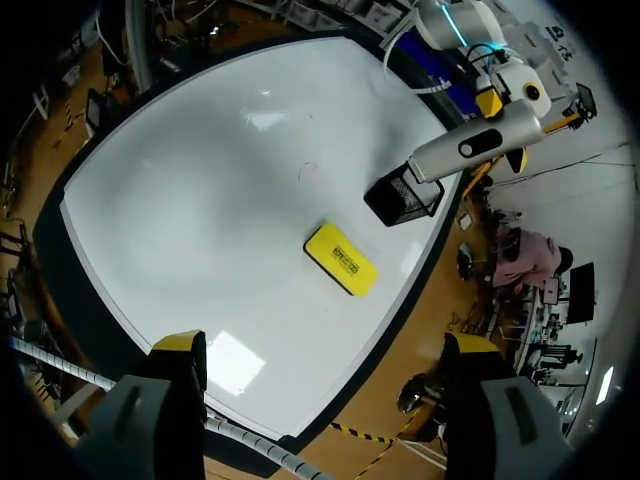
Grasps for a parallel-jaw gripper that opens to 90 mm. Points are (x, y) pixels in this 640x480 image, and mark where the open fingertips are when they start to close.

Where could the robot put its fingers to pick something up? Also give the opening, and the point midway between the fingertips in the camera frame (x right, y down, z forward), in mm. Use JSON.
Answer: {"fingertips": [[319, 286], [355, 241]], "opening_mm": 89, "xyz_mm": [19, 25, 303]}

